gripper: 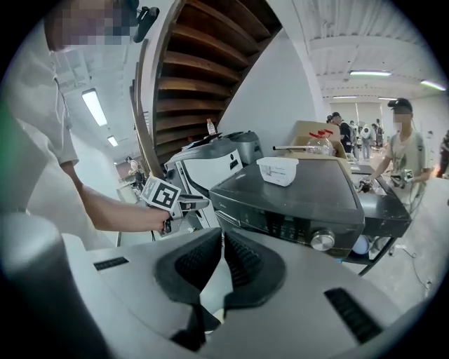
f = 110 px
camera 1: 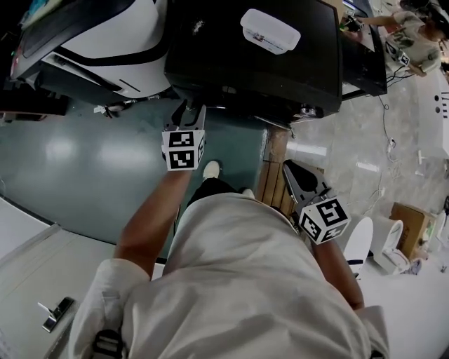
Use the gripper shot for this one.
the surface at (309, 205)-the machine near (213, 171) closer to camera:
surface at (309, 205)
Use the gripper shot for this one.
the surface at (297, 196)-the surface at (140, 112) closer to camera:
surface at (297, 196)
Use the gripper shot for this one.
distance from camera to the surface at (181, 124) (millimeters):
1451
